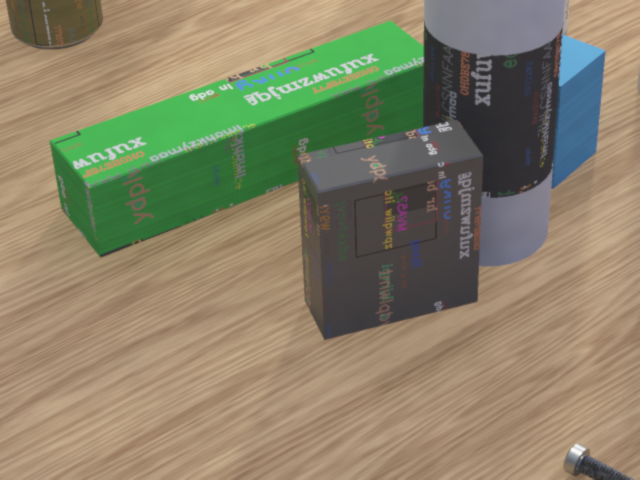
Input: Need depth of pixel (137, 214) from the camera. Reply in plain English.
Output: 74.3 centimetres.
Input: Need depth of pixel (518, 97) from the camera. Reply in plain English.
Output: 67.4 centimetres.
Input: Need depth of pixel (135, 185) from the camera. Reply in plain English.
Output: 73.3 centimetres.
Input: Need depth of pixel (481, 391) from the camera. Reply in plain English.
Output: 66.8 centimetres.
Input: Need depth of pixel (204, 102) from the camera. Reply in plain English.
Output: 76.9 centimetres.
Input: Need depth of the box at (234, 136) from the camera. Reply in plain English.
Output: 74.9 centimetres.
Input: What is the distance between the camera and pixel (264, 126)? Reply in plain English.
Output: Depth: 75.6 centimetres.
